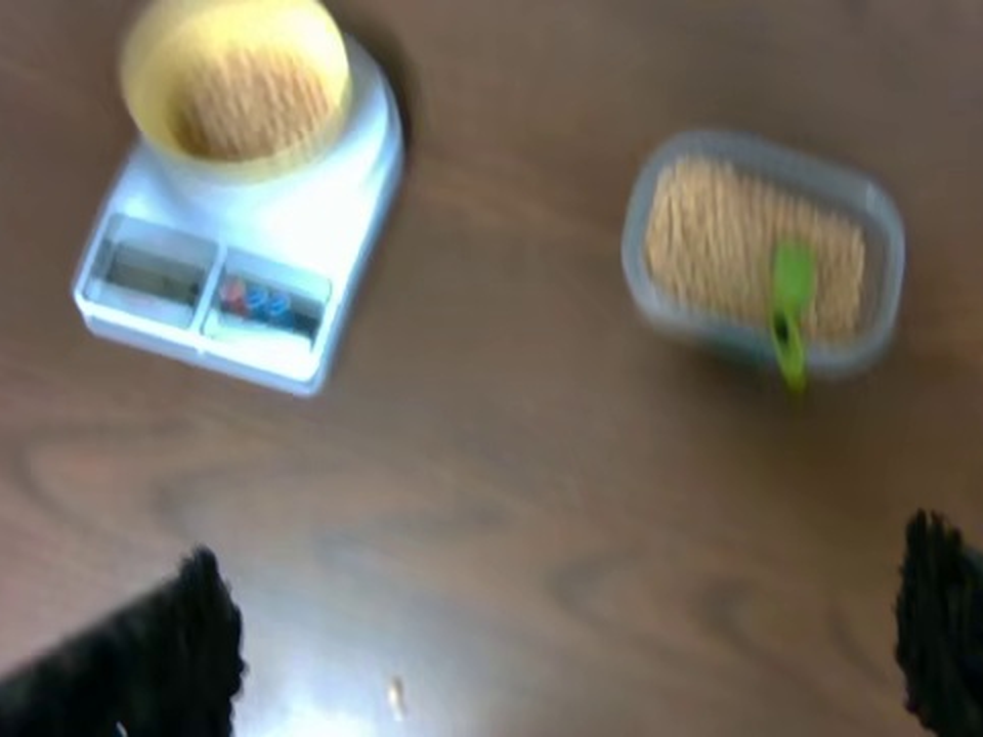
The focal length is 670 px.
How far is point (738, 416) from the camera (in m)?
0.427
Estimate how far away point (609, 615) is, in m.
0.393
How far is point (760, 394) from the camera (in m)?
0.432
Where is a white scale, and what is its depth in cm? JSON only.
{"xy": [207, 246], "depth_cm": 39.9}
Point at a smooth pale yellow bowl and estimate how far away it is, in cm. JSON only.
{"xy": [189, 31], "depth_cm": 37.9}
